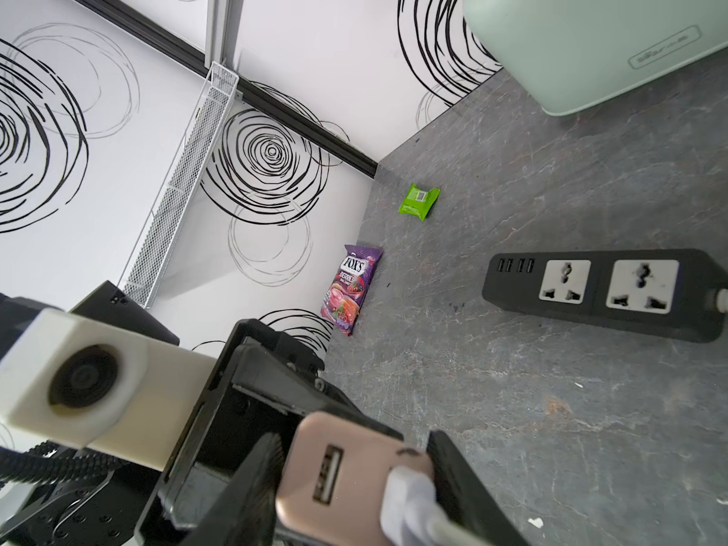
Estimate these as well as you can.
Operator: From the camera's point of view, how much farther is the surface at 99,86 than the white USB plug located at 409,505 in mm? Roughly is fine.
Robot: Approximately 489 millimetres
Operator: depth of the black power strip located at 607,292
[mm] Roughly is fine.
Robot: Approximately 227 millimetres
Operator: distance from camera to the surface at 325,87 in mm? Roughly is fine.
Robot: Approximately 638 millimetres
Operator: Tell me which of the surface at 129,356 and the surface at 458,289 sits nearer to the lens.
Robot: The surface at 129,356
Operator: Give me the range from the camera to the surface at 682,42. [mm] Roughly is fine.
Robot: Approximately 233 millimetres
